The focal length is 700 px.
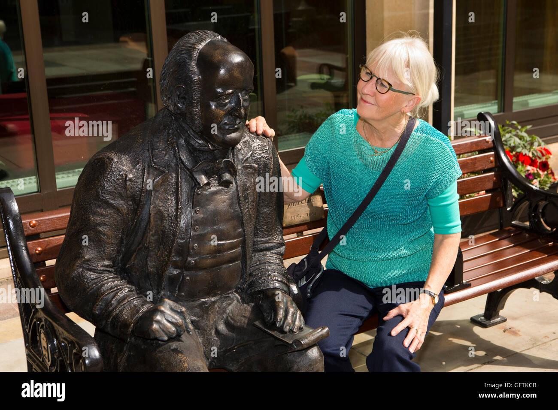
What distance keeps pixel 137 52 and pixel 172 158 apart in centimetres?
335

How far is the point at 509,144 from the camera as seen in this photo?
586 cm

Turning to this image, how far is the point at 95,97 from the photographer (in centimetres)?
552

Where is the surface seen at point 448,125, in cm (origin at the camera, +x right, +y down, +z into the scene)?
(138, -65, 568)

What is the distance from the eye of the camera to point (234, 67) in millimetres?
2357

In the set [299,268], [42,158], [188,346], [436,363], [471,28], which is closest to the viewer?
[188,346]

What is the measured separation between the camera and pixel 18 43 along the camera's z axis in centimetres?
504

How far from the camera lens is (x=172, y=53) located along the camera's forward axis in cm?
242

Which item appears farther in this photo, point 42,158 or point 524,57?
point 524,57

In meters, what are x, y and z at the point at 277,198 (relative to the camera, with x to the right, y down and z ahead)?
(-0.01, -0.02, 2.74)

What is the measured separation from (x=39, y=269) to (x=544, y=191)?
288 cm

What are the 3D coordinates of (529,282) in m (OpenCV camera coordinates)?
(1.44, 0.45, 4.02)

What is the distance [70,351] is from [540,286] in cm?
272

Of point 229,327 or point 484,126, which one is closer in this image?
point 229,327

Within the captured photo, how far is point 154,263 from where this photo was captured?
2.47m

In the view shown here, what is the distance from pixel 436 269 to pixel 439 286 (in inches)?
2.9

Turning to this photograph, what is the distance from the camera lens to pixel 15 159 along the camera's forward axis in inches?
209

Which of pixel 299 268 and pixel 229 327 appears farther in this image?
pixel 299 268

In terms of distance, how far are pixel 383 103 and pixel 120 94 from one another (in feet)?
10.6

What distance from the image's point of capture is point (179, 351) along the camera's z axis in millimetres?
2289

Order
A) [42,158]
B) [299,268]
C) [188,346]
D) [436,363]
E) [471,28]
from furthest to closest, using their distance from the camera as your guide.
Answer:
1. [471,28]
2. [42,158]
3. [436,363]
4. [299,268]
5. [188,346]

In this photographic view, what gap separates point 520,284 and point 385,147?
5.03 ft

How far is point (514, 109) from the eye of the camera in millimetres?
7938
